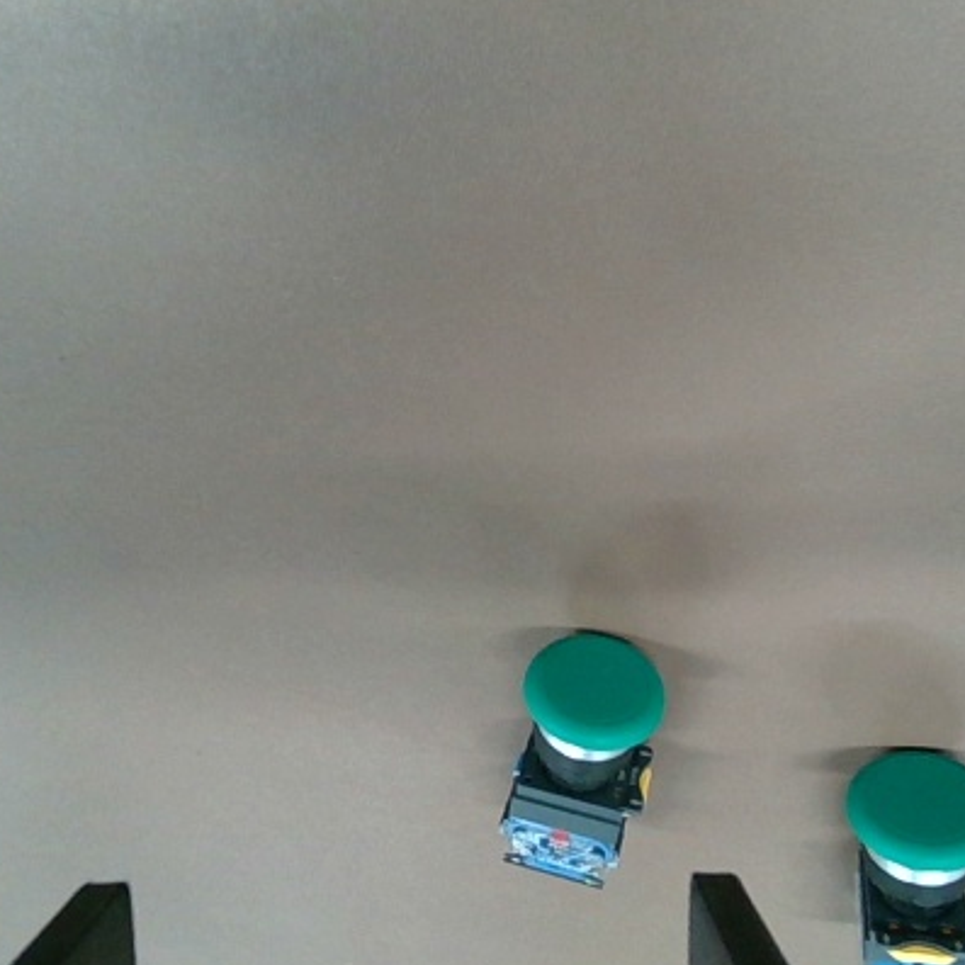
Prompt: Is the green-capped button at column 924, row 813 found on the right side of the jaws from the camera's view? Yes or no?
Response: yes

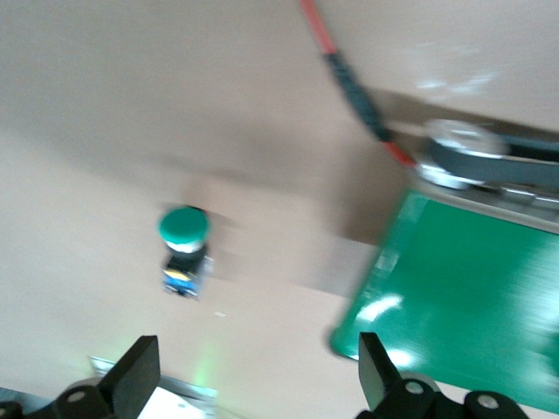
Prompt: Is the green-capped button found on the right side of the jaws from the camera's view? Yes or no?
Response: no

